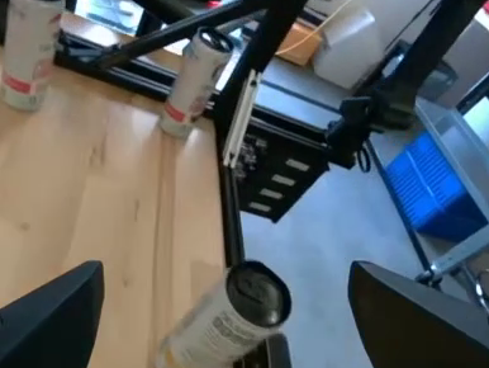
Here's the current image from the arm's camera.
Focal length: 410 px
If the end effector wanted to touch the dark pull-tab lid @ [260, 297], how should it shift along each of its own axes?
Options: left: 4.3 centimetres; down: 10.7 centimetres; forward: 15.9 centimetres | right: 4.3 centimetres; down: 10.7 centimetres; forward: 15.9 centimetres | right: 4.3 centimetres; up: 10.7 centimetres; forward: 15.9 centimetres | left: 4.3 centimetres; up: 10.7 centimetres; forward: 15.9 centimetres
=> right: 4.3 centimetres; down: 10.7 centimetres; forward: 15.9 centimetres
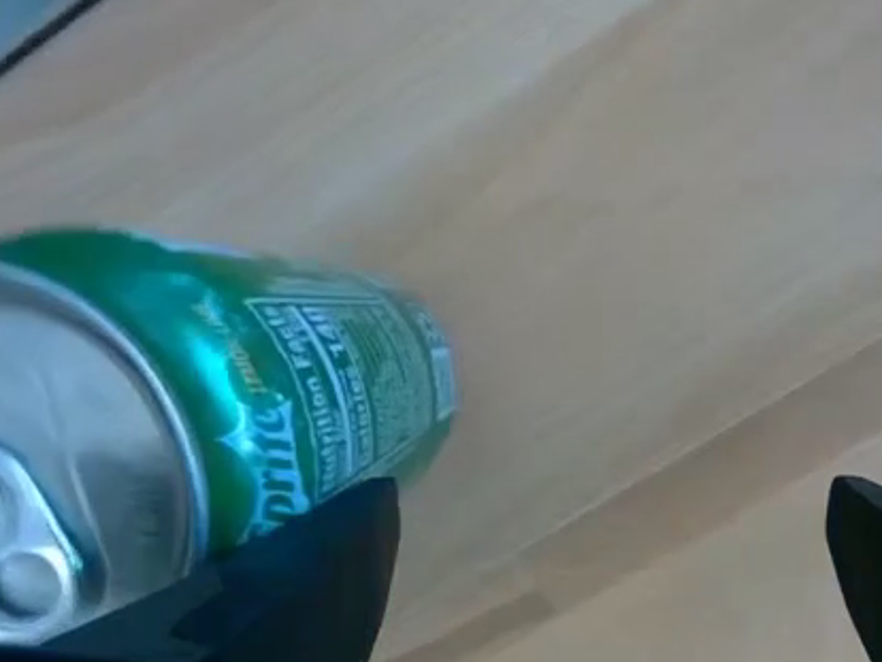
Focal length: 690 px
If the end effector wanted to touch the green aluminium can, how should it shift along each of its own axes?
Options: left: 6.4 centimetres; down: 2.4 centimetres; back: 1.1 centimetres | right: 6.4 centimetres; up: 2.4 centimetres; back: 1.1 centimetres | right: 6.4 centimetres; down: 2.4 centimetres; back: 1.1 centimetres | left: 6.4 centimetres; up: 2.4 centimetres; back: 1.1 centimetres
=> left: 6.4 centimetres; up: 2.4 centimetres; back: 1.1 centimetres
